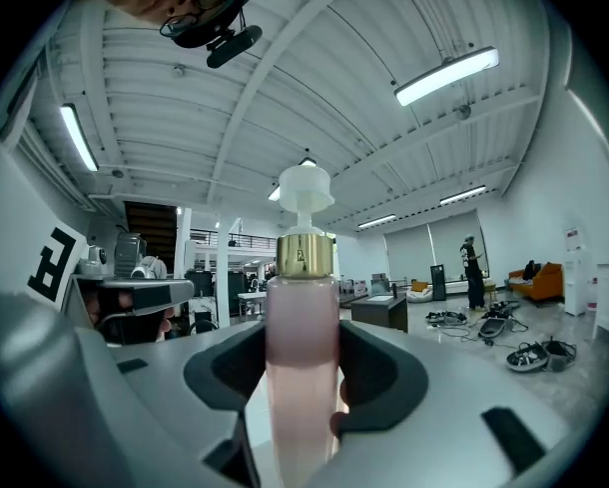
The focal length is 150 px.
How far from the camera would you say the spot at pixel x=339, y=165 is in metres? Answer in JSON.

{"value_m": 2.36}

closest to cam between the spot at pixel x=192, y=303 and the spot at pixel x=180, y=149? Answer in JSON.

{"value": "spot at pixel x=180, y=149"}

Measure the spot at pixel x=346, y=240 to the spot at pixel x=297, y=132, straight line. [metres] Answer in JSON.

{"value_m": 5.07}

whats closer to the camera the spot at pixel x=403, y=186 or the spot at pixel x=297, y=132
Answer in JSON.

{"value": "spot at pixel x=297, y=132"}

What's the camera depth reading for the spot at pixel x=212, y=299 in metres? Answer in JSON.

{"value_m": 2.25}

